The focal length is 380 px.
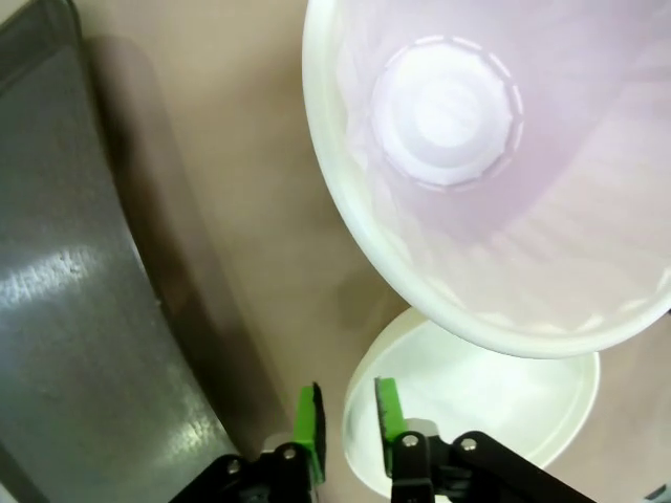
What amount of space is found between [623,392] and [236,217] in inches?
12.69

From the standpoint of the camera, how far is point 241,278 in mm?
167

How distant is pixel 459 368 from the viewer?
178mm

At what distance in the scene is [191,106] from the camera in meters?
0.139

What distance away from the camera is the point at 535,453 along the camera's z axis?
166mm

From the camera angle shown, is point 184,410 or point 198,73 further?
point 184,410

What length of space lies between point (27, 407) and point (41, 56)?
21.2 centimetres

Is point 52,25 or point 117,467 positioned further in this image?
point 117,467

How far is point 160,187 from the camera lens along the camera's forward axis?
15.0 cm

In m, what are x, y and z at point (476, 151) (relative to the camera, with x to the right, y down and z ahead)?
(0.067, -0.048, 0.157)

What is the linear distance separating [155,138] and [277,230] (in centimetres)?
6.6

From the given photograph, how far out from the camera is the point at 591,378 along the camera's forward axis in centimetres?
17.3

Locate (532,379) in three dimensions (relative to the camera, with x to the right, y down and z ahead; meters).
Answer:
(0.109, 0.064, 0.175)

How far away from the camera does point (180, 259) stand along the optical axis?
161mm

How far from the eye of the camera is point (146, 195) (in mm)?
151

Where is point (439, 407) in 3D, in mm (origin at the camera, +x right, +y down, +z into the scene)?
(58, 76, 181)

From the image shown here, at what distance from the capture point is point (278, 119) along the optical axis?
146 mm

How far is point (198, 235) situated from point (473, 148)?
12.7 centimetres

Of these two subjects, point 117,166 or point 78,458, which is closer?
point 117,166

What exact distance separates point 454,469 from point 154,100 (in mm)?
168

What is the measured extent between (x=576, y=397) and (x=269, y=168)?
20.0 centimetres
